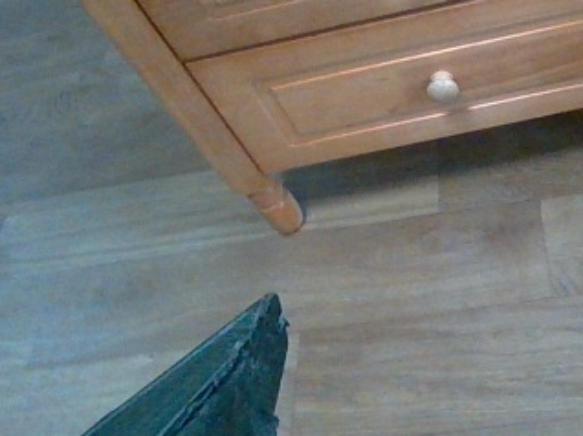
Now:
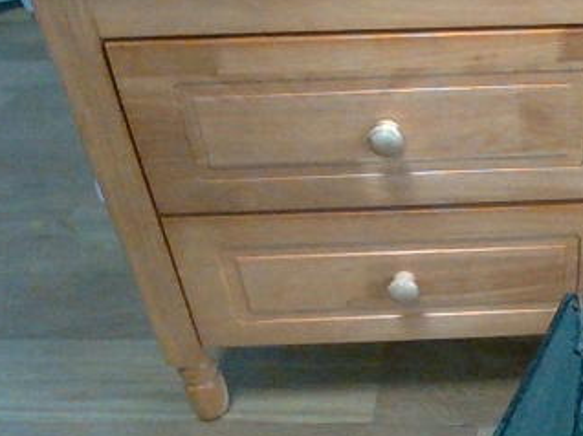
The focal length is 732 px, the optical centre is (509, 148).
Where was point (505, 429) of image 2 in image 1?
on the gripper
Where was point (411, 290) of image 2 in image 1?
[451, 88]
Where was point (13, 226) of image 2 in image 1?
[52, 82]
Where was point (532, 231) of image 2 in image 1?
[564, 8]
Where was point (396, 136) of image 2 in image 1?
out of view
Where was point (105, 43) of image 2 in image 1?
out of view
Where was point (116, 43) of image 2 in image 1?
out of view
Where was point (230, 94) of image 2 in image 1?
out of view
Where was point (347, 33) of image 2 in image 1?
out of view
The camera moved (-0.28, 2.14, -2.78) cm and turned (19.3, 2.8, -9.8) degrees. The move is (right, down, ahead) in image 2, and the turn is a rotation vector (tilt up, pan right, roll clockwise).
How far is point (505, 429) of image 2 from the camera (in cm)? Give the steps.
In image 1: it moves with the camera, so can't triangulate
Estimated depth: about 7.3 cm
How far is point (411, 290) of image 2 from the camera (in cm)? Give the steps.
In image 1: (451, 88)
Lens distortion: small
Without the rotation = (451, 88) rotated by (-19.3, -2.8, 9.8) degrees = (402, 325)
Parallax in y = 325 - 290 = 35 px
Pixels from centre = 325 - 148 = 177 px
Depth = (focal length * move down - pixels from centre * move ahead) / parallax = (732 * 2.14 - 177 * (-2.78)) / 35 = (1566.48 - (-492.06)) / 35 = 2058.54 / 35 = 58.8 cm
